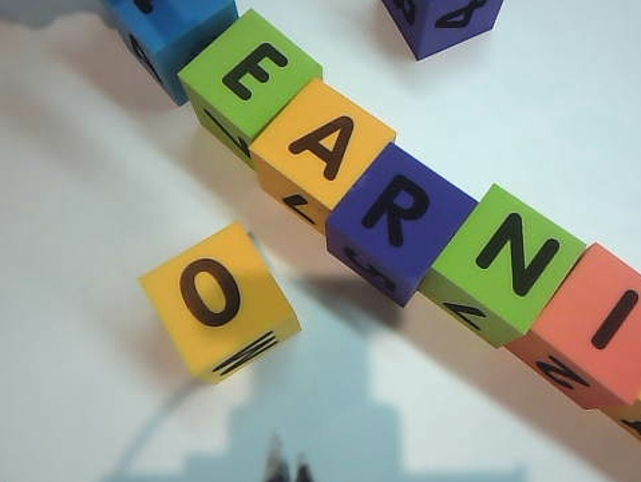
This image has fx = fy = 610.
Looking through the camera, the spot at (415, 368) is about 297 millimetres away.
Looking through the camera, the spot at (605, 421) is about 288 millimetres away.
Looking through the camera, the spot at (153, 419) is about 294 millimetres away.
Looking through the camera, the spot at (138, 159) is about 332 millimetres away.
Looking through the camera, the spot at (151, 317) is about 308 millimetres away.
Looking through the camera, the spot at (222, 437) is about 291 millimetres away.
